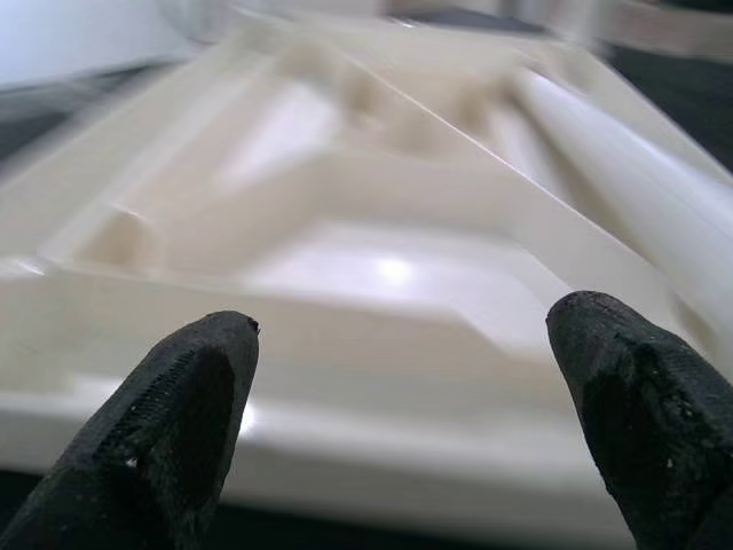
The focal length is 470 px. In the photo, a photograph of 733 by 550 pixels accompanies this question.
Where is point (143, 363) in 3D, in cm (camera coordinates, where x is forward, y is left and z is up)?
(7.3, 3.6, -1.5)

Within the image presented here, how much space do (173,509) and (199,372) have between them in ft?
0.062

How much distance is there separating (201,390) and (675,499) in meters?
0.069

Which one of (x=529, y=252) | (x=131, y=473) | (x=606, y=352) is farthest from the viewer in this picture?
(x=529, y=252)

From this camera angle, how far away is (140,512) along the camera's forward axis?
0.060 metres

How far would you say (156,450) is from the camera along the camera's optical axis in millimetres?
60

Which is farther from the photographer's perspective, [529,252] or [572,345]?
[529,252]

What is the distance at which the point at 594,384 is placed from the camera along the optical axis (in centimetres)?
8.2

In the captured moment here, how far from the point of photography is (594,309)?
8.8 centimetres

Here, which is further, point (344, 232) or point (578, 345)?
point (344, 232)

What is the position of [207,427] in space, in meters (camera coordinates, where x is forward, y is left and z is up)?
(0.074, 0.025, -0.025)

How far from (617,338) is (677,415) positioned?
0.016 meters

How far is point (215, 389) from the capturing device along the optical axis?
76 millimetres

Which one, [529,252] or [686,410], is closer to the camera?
[686,410]

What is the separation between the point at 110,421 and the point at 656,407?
7.5 cm

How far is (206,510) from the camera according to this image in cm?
7.5

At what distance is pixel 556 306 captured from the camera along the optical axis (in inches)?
3.97

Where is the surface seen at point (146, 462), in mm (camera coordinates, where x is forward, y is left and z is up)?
(58, 28, -24)

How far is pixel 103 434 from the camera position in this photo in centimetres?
6.0

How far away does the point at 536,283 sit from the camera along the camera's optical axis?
0.170 metres

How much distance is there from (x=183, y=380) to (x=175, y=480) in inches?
0.54

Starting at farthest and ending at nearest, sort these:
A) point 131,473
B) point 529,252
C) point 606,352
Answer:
point 529,252
point 606,352
point 131,473
